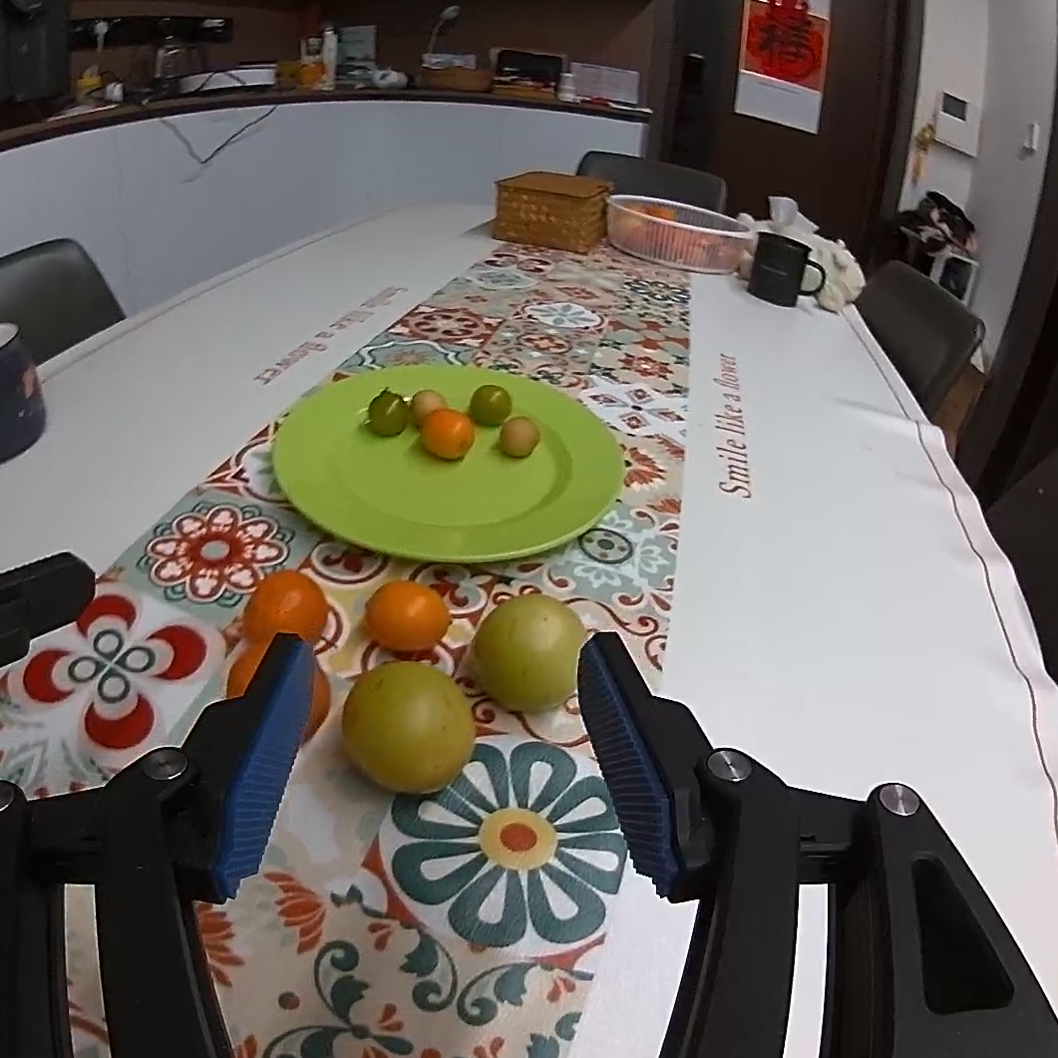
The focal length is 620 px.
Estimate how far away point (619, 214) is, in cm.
89.6
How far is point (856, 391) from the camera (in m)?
0.558
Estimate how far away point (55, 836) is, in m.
0.061
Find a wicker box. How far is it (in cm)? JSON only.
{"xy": [555, 210], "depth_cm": 86.3}
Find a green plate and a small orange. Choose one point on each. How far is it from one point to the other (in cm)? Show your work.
Green plate: at (384, 494), depth ≈ 36.2 cm
Small orange: at (406, 615), depth ≈ 26.0 cm
Gap across the image ≈ 5.4 cm
Depth gap = 36.2 − 26.0 = 10.2 cm
Distance = √(gap across the image² + depth gap²) = √(5.4² + 10.2²) = 11.5 cm
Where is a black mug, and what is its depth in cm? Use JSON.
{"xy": [783, 260], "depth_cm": 75.0}
